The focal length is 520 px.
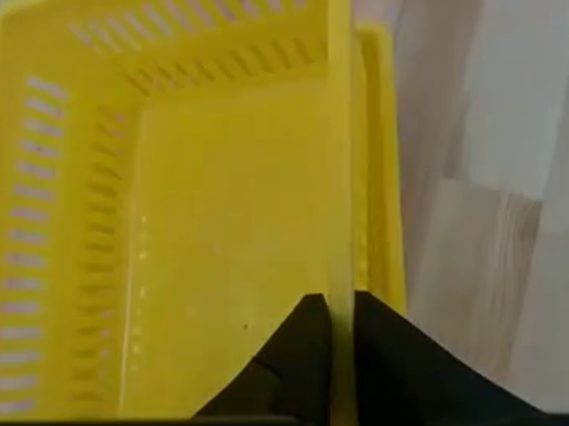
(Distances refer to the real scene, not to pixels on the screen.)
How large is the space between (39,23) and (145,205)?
0.228 feet

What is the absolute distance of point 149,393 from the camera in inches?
7.03

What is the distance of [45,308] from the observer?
0.555ft

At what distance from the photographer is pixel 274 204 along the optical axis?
0.175m

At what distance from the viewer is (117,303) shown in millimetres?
188

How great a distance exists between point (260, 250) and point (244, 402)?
0.112m

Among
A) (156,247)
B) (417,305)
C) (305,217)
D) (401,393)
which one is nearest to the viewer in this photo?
(401,393)

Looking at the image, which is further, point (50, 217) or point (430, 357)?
point (50, 217)

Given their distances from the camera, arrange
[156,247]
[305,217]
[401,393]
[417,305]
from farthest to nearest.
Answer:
[417,305], [156,247], [305,217], [401,393]

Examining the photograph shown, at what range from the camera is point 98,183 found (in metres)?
0.189

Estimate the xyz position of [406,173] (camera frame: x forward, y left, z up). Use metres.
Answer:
(0.232, -0.054, 0.017)

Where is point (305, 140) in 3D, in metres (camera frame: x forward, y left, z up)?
(0.176, -0.007, 0.024)

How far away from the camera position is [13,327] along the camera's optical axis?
0.525 feet

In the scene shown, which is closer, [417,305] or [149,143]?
[149,143]

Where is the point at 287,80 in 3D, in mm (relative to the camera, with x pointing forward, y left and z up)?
(180, -1, 45)

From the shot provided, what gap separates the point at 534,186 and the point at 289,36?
0.128 m

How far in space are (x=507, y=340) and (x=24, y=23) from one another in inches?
8.35

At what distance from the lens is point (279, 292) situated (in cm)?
16.6

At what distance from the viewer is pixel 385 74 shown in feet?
0.552

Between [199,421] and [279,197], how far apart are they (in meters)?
0.140

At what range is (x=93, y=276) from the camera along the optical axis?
0.600 feet
